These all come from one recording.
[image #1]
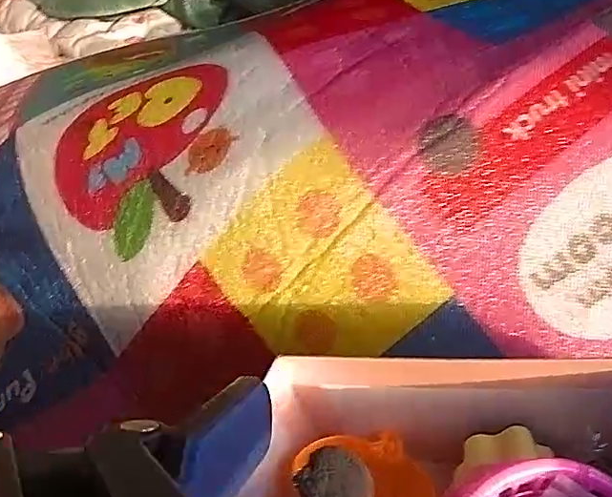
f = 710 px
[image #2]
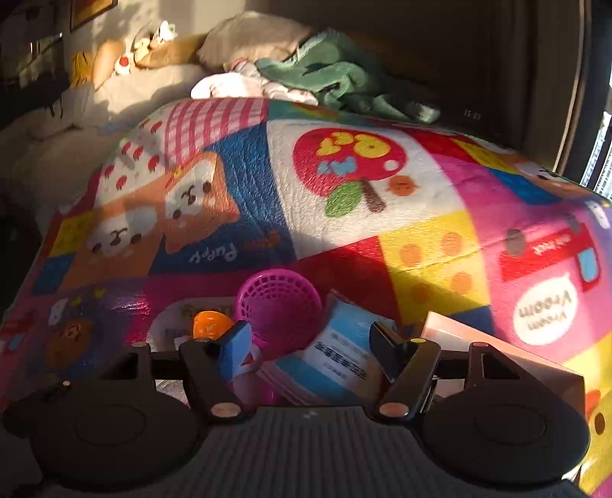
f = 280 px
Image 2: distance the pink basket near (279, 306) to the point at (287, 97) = 590 millimeters
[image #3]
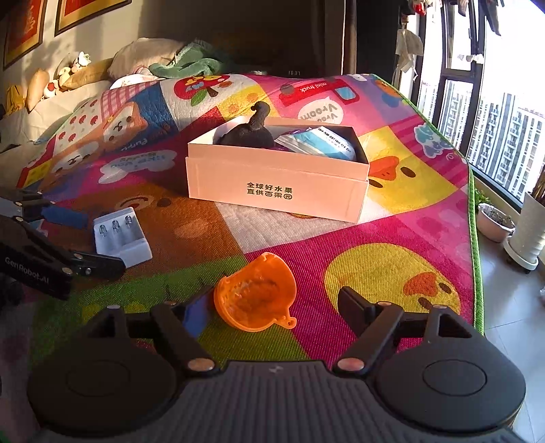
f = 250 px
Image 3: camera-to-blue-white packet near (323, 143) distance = 272 millimeters
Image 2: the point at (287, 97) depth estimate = 649 millimeters
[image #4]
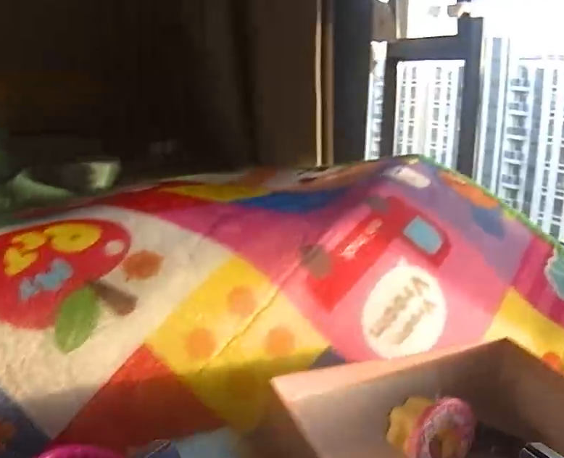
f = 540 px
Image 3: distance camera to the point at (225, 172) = 267 millimeters
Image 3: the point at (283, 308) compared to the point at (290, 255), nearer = The point at (283, 308)
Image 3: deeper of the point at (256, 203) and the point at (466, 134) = The point at (466, 134)
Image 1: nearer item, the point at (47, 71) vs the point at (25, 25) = The point at (47, 71)
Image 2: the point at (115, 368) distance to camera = 67 millimeters
